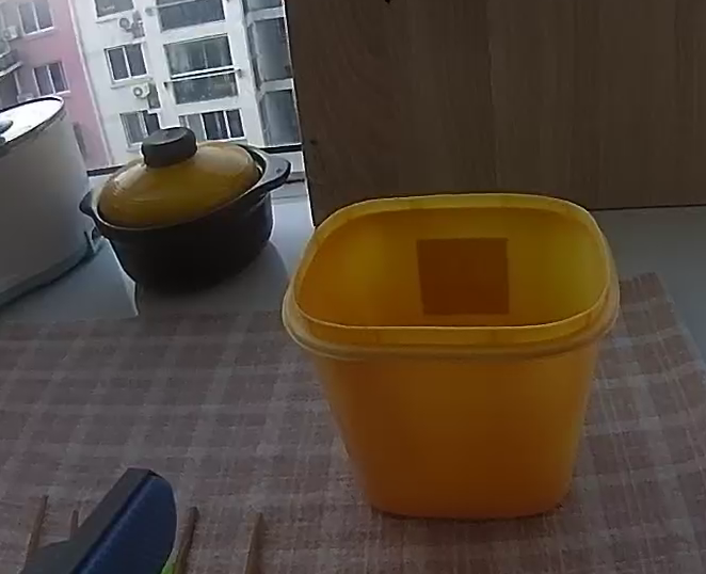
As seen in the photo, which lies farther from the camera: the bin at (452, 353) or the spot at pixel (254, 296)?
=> spot at pixel (254, 296)
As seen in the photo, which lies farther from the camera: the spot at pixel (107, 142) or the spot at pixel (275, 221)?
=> spot at pixel (107, 142)
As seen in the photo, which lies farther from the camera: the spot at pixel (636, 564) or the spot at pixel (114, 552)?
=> spot at pixel (636, 564)
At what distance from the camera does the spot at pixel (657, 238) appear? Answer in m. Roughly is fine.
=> 0.53
